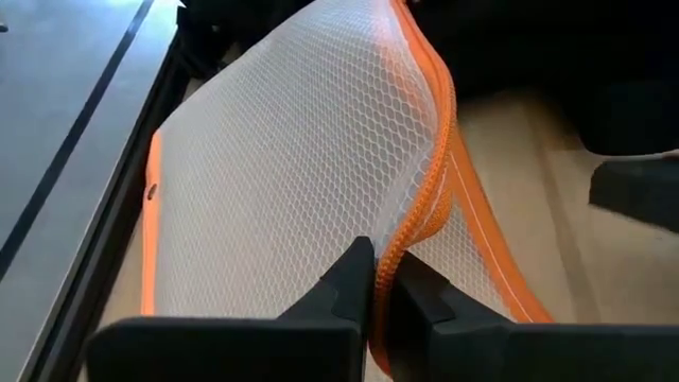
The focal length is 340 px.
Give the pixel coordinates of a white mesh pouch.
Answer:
(286,181)

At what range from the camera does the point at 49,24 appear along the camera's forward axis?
1969 mm

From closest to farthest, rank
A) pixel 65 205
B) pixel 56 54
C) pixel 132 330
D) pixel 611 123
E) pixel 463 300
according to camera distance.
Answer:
pixel 132 330, pixel 463 300, pixel 611 123, pixel 65 205, pixel 56 54

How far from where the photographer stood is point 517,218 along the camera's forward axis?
235 millimetres

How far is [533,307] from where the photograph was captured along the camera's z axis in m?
0.194

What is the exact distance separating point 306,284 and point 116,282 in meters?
0.194

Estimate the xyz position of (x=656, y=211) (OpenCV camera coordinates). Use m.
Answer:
(0.109, 0.006, 0.118)

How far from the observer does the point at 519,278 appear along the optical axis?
0.665 ft

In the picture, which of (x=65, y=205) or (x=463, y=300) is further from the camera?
(x=65, y=205)

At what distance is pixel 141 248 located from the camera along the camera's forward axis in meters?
0.263

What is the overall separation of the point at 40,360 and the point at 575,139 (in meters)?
0.407

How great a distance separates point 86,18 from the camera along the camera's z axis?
6.418 feet

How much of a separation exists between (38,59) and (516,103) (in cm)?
240.2

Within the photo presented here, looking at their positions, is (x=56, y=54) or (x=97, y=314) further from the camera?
(x=56, y=54)

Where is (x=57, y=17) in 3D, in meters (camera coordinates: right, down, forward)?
(-1.674, -1.039, 2.000)

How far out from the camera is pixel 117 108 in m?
1.474

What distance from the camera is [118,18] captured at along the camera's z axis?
6.256ft

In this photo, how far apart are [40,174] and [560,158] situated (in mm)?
1781
